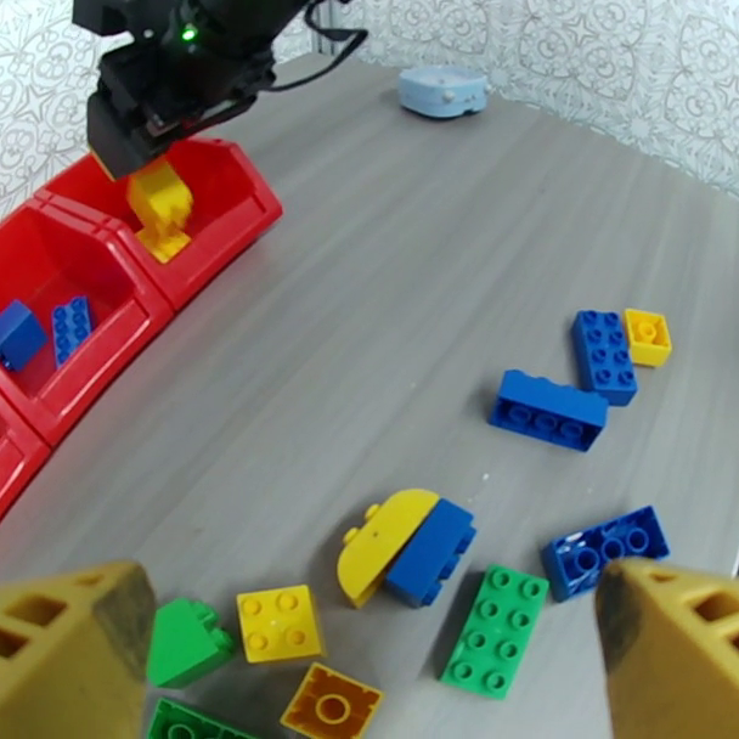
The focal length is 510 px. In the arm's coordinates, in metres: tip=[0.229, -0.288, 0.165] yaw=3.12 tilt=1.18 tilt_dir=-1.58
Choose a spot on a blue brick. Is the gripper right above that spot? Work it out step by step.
Blue brick: at (426, 563)
Going straight down, the gripper lands at: (375, 666)
Offset right in the picture ≈ 0.023 m
Offset up in the picture ≈ 0.045 m
Picture right, in the arm's axes = (cos(yaw), sin(yaw)) = (cos(3.12), sin(3.12)) = (-1.000, 0.022)
Picture up, in the arm's axes = (-sin(yaw), cos(yaw)) = (-0.022, -1.000)
Move = offset right × picture right + offset up × picture up = 0.023 × (-1.000, 0.022) + 0.045 × (-0.022, -1.000) = (-0.024, -0.044) m
Goal = tip + move = (0.229, -0.288) + (-0.024, -0.044) = (0.205, -0.332) m
Length of the move = √((-0.024)² + (-0.044)²) = 0.050 m
Lined up (within 0.02 m)? 0.050 ≥ 0.02, so no
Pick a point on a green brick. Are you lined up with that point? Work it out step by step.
Green brick: at (486, 655)
Going straight down, the gripper lands at: (375, 666)
Offset right in the picture ≈ 0.050 m
Offset up in the picture ≈ 0.000 m
Picture right, in the arm's axes = (cos(yaw), sin(yaw)) = (cos(3.12), sin(3.12)) = (-1.000, 0.022)
Picture up, in the arm's axes = (-sin(yaw), cos(yaw)) = (-0.022, -1.000)
Move = offset right × picture right + offset up × picture up = 0.050 × (-1.000, 0.022) + 0.000 × (-0.022, -1.000) = (-0.050, 0.001) m
Goal = tip + move = (0.229, -0.288) + (-0.050, 0.001) = (0.179, -0.287) m
Length of the move = √((-0.050)² + 0.001²) = 0.050 m
Lined up (within 0.02 m)? 0.050 ≥ 0.02, so no
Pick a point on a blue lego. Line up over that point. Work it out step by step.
Blue lego: at (575, 558)
Going straight down, the gripper lands at: (375, 666)
Offset right in the picture ≈ 0.098 m
Offset up in the picture ≈ 0.044 m
Picture right, in the arm's axes = (cos(yaw), sin(yaw)) = (cos(3.12), sin(3.12)) = (-1.000, 0.022)
Picture up, in the arm's axes = (-sin(yaw), cos(yaw)) = (-0.022, -1.000)
Move = offset right × picture right + offset up × picture up = 0.098 × (-1.000, 0.022) + 0.044 × (-0.022, -1.000) = (-0.099, -0.042) m
Goal = tip + move = (0.229, -0.288) + (-0.099, -0.042) = (0.130, -0.330) m
Length of the move = √((-0.099)² + (-0.042)²) = 0.108 m
Already lined up (within 0.02 m)? 0.108 ≥ 0.02, so no
